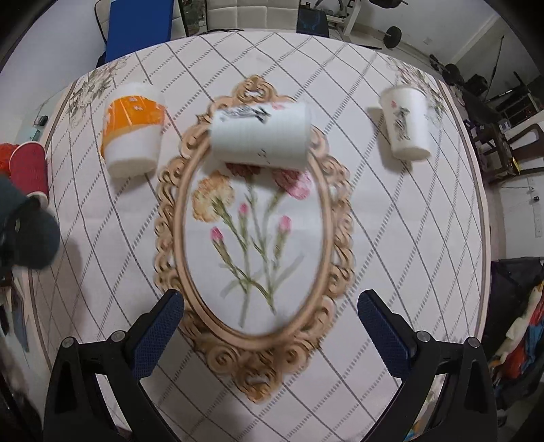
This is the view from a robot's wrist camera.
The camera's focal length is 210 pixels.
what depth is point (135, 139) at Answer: Approximately 156 millimetres
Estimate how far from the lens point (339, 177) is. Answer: Approximately 222 millimetres
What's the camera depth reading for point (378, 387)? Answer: Approximately 199 millimetres
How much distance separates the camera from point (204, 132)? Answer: Approximately 218 millimetres
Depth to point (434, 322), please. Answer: Approximately 214 millimetres
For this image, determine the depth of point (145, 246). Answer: Approximately 200 millimetres
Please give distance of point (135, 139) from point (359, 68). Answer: Approximately 347 millimetres
